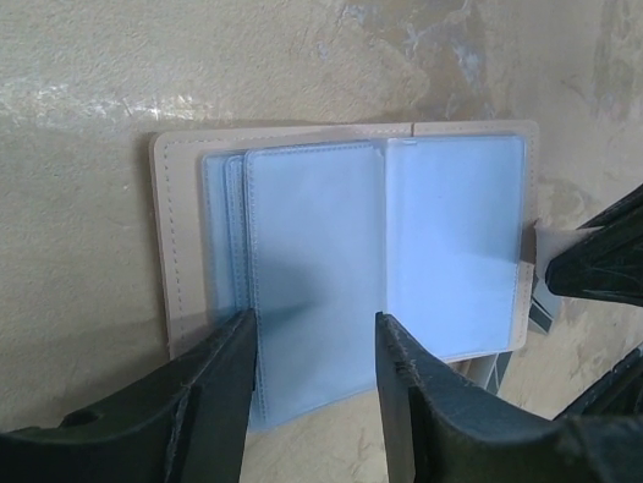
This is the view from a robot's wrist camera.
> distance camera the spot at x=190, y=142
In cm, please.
13.5
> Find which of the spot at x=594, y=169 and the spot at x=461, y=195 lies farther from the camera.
spot at x=594, y=169
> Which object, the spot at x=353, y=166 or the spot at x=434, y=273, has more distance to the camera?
spot at x=434, y=273
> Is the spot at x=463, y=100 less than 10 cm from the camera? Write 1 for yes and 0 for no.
0
